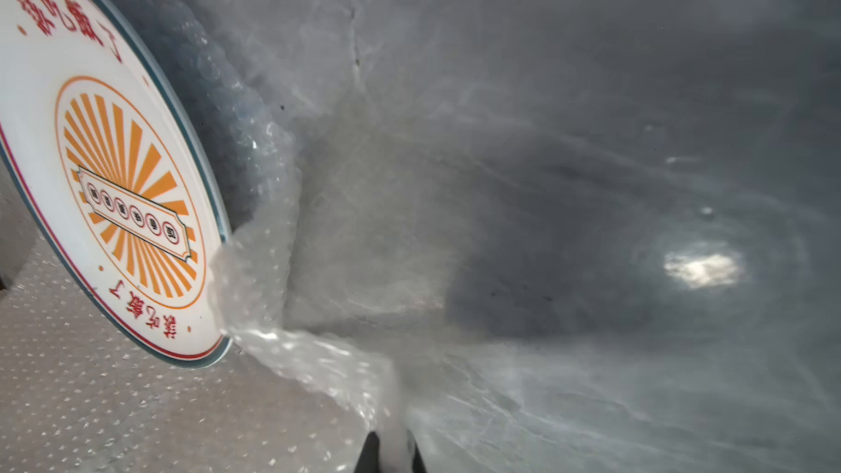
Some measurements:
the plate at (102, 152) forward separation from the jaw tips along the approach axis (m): 0.109
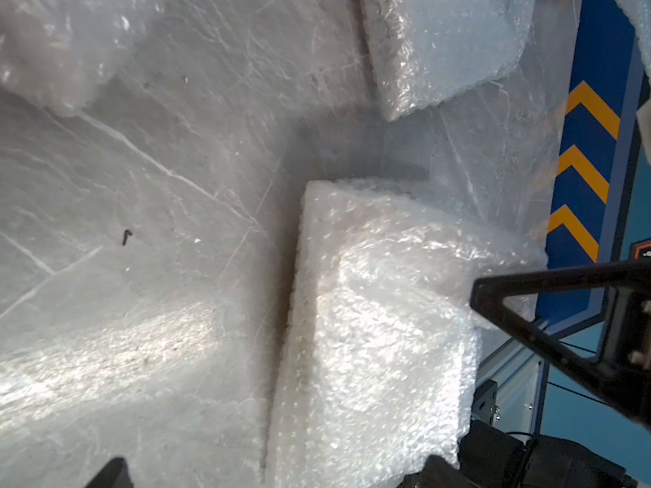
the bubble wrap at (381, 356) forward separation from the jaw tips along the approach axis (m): 0.117
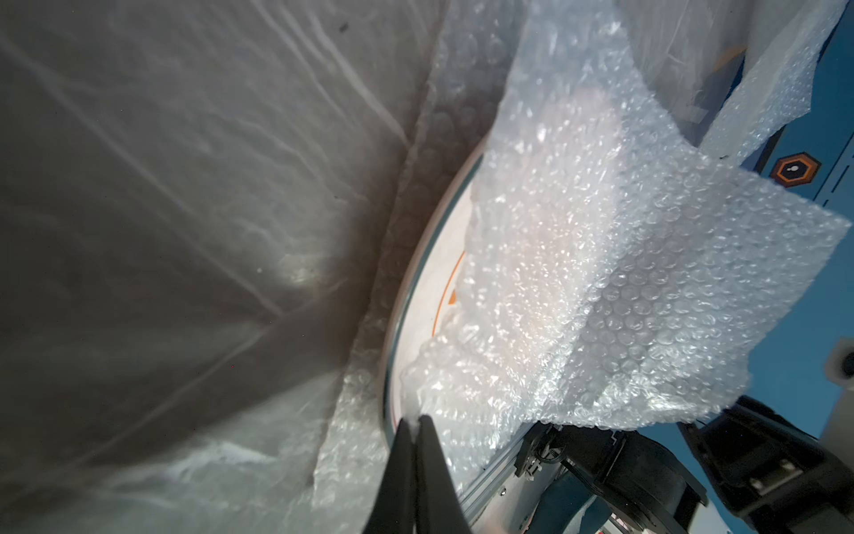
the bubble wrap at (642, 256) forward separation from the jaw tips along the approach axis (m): 0.103
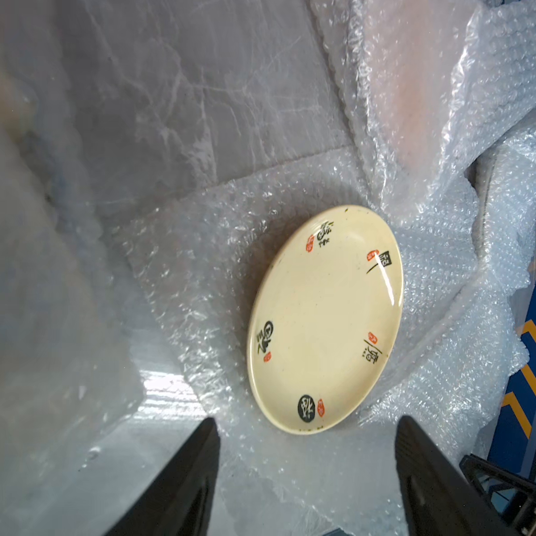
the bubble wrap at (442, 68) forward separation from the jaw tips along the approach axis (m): 0.127
